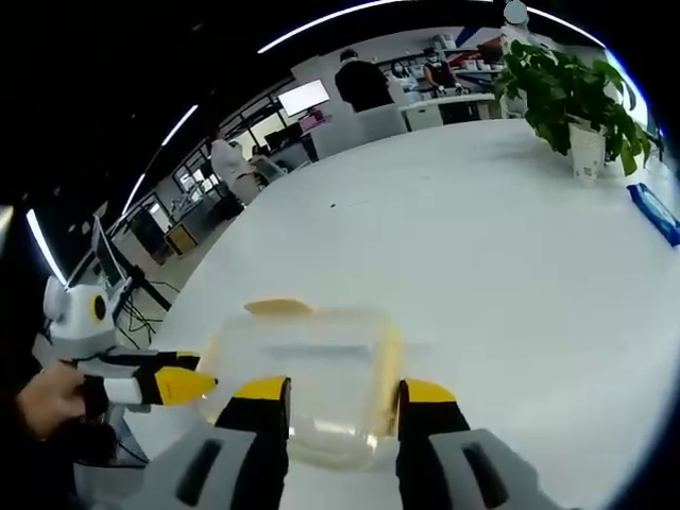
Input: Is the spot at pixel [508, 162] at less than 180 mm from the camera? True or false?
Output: False
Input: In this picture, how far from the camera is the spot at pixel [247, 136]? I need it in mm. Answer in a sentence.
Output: In camera coordinates, the spot at pixel [247, 136] has a depth of 3906 mm.
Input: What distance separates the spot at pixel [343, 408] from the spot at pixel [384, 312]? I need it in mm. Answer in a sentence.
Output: The segment joining the spot at pixel [343, 408] and the spot at pixel [384, 312] has a length of 103 mm.
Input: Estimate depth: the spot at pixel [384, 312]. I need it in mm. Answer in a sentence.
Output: As far as I can tell, the spot at pixel [384, 312] is 218 mm from the camera.
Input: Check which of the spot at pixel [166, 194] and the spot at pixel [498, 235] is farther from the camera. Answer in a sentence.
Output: Given the spot at pixel [166, 194] and the spot at pixel [498, 235], the farther one from the lens is the spot at pixel [166, 194].
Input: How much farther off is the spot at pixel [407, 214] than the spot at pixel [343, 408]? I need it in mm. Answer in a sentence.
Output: The extra depth of the spot at pixel [407, 214] over the spot at pixel [343, 408] is 185 mm.
